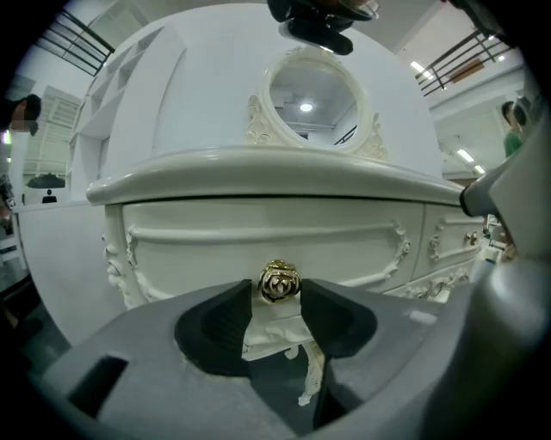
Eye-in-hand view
[request] Distance of the wide carved drawer seen at x=257, y=244 from the lens?
[reply] 10.4 centimeters
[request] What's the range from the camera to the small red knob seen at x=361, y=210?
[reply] no small red knob visible
[request] How far off is the gold rose-shaped knob seen at x=280, y=281 from whoever took this picture?
[reply] 9.5 centimeters
